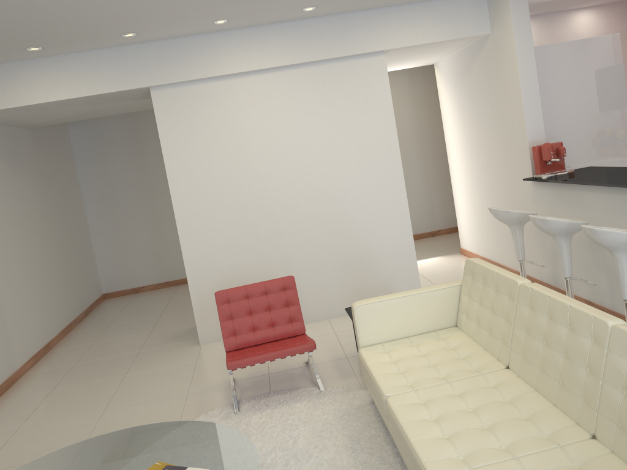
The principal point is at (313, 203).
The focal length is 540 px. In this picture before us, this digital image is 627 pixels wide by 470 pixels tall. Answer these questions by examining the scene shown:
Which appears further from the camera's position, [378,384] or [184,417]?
[184,417]

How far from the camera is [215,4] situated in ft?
15.0

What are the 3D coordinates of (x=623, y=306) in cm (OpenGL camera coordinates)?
(253, -84, -443)

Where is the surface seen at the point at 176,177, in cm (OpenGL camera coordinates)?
(-143, 27, -565)

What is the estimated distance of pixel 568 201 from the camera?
16.2ft

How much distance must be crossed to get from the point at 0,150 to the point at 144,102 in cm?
171

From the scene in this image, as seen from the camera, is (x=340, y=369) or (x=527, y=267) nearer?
(x=340, y=369)

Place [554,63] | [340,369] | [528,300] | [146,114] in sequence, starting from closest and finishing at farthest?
[528,300] → [340,369] → [554,63] → [146,114]

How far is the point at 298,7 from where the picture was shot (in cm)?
509

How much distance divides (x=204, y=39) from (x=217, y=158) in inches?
47.5

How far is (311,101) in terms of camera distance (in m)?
5.75

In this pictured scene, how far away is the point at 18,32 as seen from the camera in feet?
14.5

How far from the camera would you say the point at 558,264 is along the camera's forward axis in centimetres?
532

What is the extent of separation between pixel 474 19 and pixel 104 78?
389 cm

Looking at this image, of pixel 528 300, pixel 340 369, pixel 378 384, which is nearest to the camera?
pixel 528 300

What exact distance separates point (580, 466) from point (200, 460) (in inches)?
68.9

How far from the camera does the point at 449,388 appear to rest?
2980 millimetres

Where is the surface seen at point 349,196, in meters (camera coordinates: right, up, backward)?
(0.39, 0.07, -5.87)

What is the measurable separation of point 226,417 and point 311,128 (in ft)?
9.92

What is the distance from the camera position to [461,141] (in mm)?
7181

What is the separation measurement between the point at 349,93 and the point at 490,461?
419 cm

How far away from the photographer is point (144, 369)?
5.37 meters

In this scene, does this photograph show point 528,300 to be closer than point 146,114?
Yes
